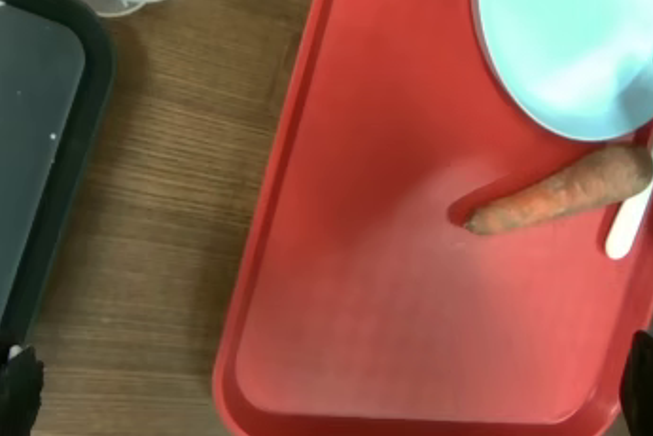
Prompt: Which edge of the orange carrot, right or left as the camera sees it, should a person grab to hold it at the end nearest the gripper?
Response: left

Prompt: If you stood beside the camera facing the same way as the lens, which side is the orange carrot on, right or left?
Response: right

